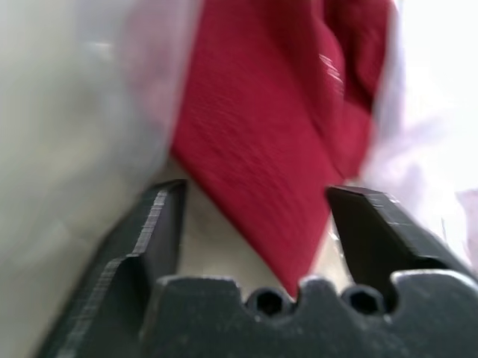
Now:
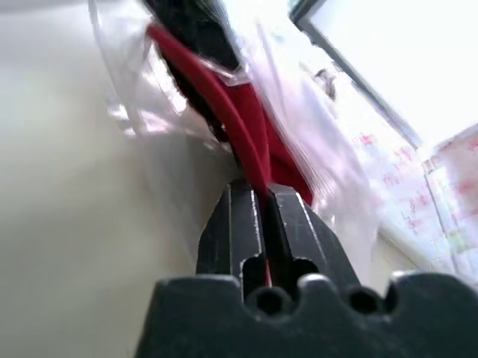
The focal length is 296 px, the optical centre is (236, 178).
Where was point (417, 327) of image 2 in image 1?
on the gripper
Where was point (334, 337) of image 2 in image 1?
on the gripper
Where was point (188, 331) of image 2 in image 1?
on the gripper
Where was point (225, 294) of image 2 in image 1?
on the gripper
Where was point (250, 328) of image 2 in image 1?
on the gripper
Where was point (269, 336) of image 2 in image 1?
on the gripper
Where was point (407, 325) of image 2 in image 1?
on the gripper
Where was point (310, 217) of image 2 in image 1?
on the gripper
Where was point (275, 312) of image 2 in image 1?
on the gripper
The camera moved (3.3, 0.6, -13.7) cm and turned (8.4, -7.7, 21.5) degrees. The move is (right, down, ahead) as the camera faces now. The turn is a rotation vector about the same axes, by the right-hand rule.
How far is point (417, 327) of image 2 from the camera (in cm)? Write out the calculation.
Match in image 1: it moves with the camera, so can't triangulate
Depth ~ 4.8 cm
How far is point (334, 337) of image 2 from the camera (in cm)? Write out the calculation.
Match in image 1: it moves with the camera, so can't triangulate
Depth ~ 4.8 cm
